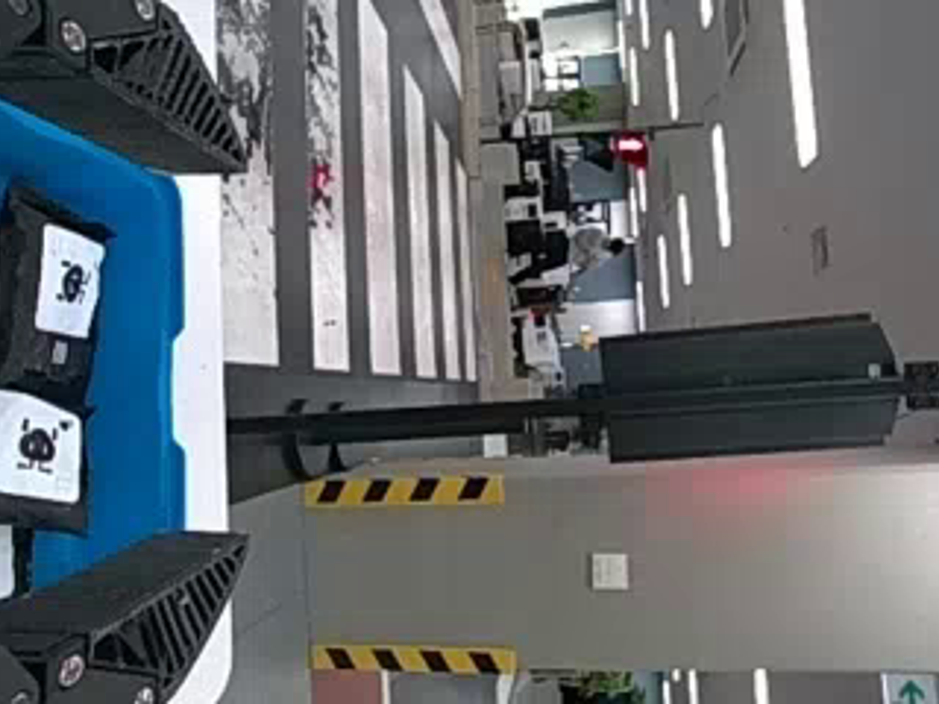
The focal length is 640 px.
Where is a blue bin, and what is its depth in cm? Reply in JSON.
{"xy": [4, 148], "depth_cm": 37.5}
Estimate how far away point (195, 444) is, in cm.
59.8
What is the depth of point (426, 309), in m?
4.598
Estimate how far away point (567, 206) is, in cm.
740.1
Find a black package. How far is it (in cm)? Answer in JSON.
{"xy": [19, 476], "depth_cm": 35.2}
